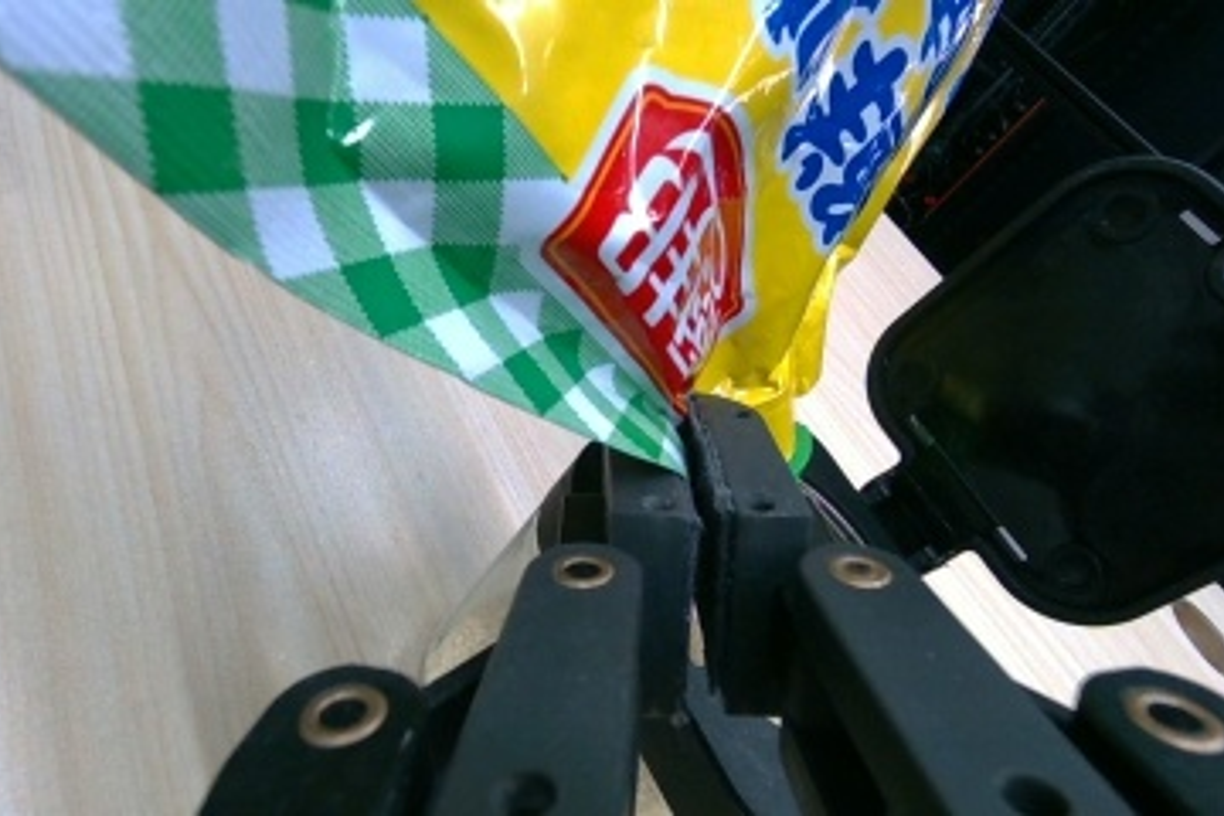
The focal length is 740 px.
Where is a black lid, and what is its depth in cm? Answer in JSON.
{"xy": [1099, 382], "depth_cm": 14.1}
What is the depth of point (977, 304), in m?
0.155
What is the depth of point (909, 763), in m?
0.052
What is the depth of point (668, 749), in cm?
9.3
